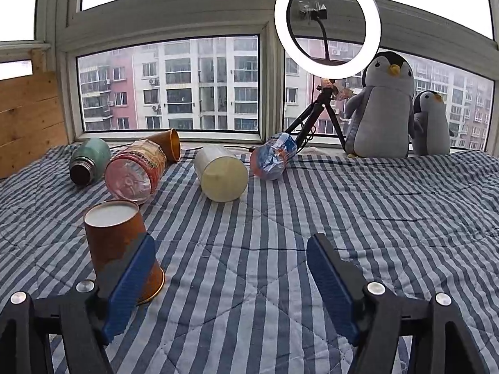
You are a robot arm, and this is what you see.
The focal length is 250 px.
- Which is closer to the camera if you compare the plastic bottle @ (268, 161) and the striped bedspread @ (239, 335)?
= striped bedspread
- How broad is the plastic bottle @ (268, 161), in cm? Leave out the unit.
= 6
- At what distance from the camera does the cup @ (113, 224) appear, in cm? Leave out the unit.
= 18
